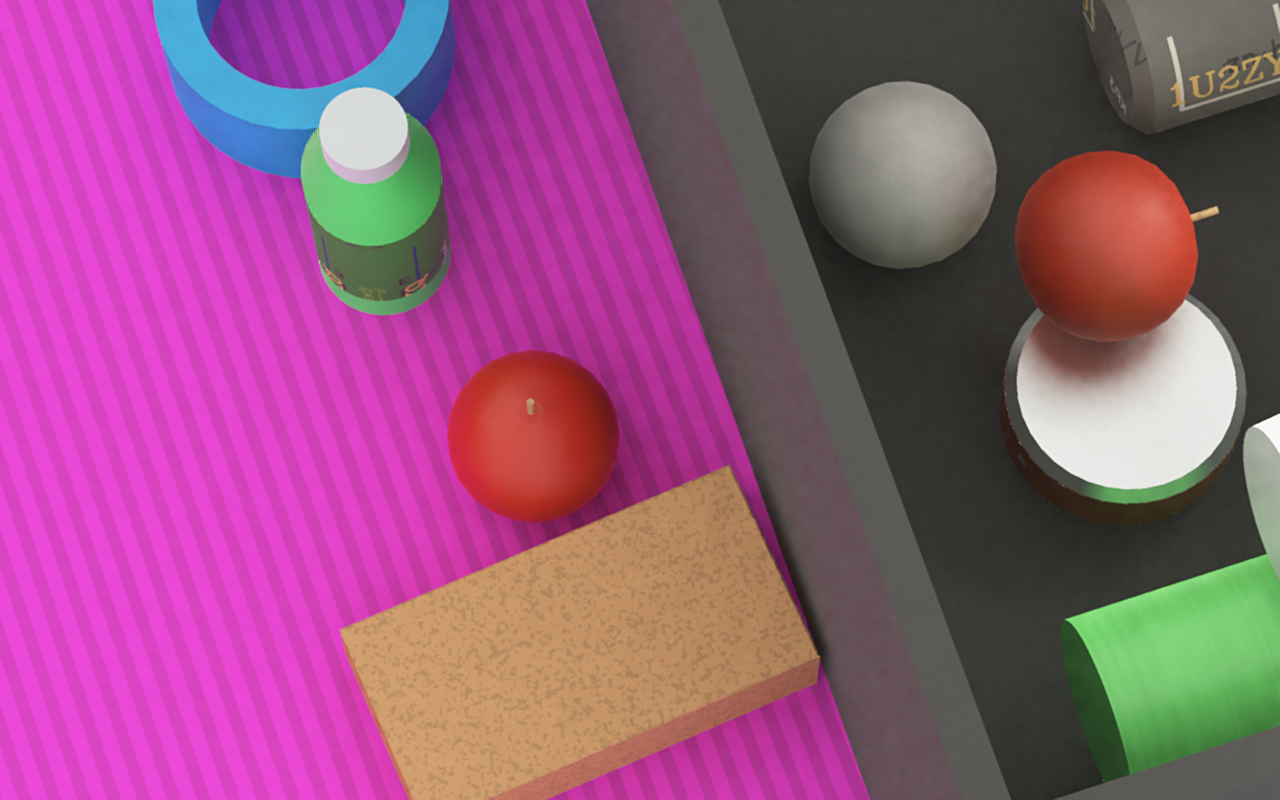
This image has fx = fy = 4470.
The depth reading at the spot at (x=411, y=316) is 1.62 m.
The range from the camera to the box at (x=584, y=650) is 1.54 m.
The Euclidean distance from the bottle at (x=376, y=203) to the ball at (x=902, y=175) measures 0.19 m.
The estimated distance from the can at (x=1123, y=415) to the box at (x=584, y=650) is 0.21 m.
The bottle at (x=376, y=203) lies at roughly 1.53 m from the camera.
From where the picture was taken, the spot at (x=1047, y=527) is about 1.59 m away.
